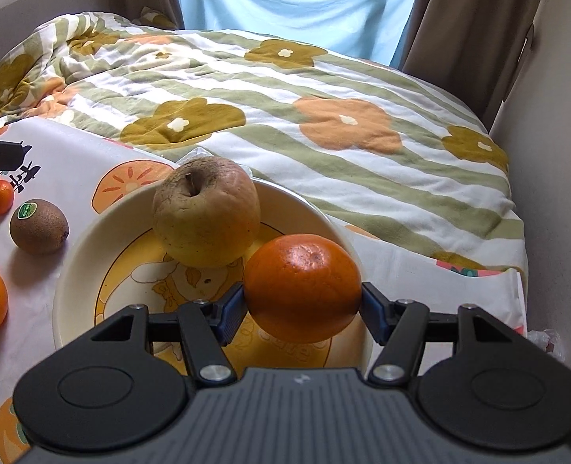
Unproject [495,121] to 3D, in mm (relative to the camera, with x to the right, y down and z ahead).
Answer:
(911, -474, 978)

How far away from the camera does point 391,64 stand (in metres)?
1.185

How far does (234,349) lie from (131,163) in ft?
0.708

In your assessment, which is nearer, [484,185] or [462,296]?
[462,296]

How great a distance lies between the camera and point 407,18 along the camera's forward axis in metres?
1.008

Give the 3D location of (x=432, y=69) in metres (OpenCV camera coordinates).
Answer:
(0.629, -0.697, 1.011)

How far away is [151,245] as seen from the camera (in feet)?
0.682

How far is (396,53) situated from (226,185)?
1.360 meters

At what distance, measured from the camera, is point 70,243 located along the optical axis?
0.673ft

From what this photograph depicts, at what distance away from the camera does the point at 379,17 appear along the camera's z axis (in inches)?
41.48

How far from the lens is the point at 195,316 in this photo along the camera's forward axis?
3.52 inches

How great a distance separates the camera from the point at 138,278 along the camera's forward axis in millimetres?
191

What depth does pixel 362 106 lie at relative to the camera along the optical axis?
2.444ft

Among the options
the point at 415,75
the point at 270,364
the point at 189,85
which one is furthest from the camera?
the point at 415,75

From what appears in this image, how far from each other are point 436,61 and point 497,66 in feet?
0.924

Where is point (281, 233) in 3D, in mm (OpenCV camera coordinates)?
(-3, 1, 224)

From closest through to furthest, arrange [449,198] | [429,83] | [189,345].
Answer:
[189,345] < [449,198] < [429,83]

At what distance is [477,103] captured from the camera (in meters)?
1.012

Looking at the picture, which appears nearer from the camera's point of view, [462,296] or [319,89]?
[462,296]

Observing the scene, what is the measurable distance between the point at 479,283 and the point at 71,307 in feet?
1.028

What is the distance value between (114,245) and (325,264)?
0.160 meters

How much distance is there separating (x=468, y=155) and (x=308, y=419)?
2.665 ft
